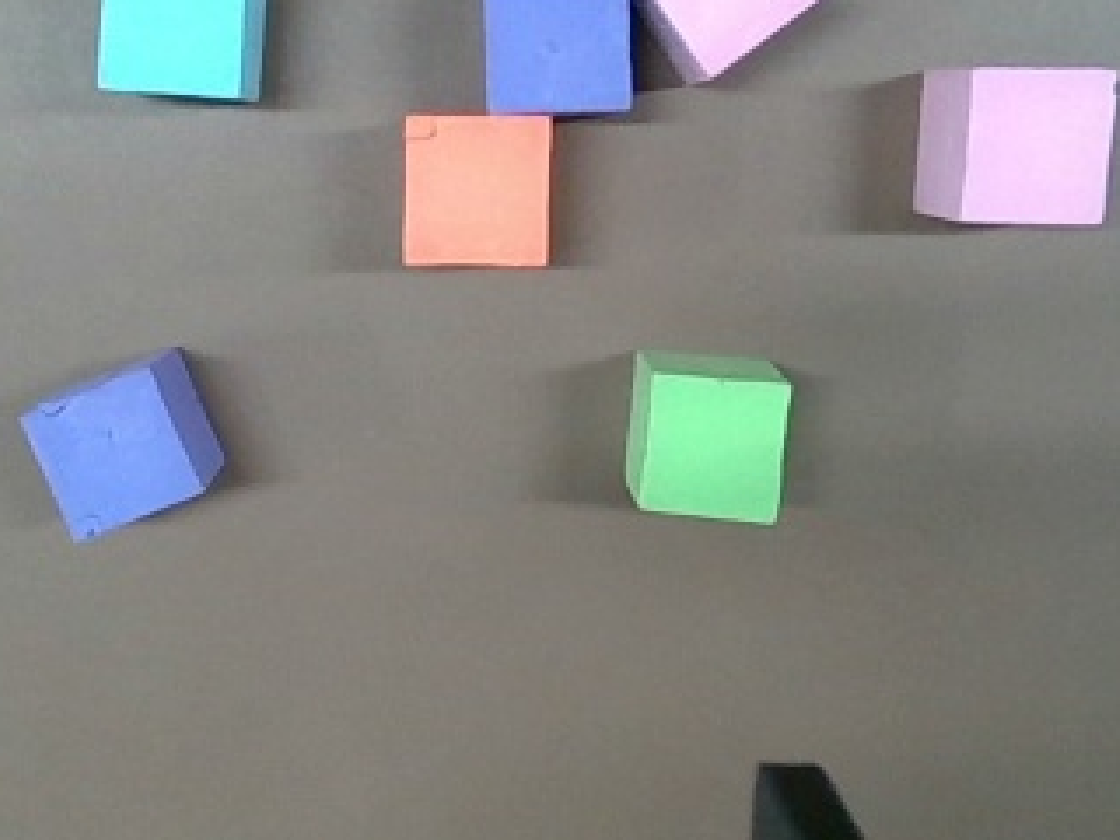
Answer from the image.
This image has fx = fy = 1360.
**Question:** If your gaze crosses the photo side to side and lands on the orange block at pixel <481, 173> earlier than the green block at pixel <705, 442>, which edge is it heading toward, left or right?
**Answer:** right

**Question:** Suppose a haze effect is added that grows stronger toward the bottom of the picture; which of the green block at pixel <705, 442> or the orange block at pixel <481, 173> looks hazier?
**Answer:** the green block

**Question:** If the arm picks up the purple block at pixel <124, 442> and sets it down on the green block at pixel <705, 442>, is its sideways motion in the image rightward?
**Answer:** yes

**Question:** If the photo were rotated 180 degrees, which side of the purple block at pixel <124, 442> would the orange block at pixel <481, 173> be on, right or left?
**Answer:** left

